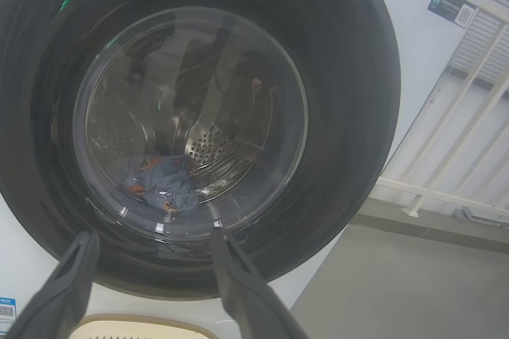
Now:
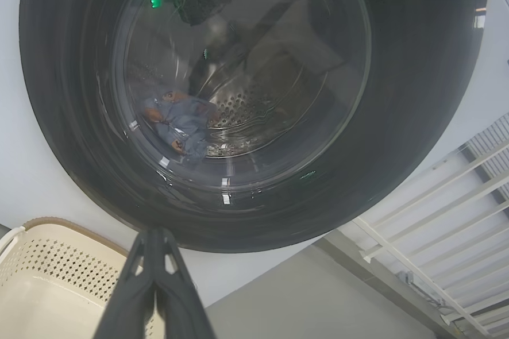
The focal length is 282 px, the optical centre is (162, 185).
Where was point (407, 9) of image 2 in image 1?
[305, 17]
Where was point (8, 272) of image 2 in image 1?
out of view
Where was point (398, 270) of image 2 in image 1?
[452, 210]
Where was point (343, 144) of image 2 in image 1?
[313, 146]
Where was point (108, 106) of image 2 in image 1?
[92, 200]
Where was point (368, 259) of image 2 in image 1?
[415, 213]
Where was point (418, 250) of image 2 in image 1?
[460, 183]
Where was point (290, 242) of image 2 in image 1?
[318, 247]
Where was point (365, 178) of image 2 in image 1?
[350, 167]
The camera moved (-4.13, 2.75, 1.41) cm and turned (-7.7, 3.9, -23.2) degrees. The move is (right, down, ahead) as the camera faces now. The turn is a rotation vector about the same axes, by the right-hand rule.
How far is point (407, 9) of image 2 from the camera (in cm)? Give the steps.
Match in image 1: (305, 17)
Lens distortion: too large to triangulate
Depth by eye ~ 23.8 cm
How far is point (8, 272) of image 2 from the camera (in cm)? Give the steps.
Match in image 1: out of view, so can't triangulate
Depth by eye ~ 43.8 cm
